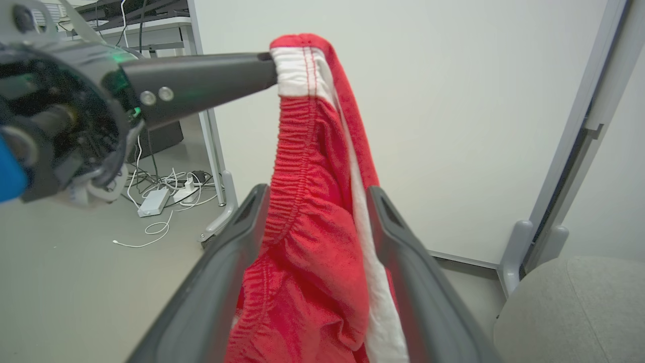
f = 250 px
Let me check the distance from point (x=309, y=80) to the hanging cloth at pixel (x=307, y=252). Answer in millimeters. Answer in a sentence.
It comes to 78 millimeters.
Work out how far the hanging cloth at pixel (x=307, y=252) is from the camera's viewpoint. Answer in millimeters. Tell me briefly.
Roughly 118 millimeters from the viewpoint.
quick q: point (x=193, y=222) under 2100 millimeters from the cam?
yep
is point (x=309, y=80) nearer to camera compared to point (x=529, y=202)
yep
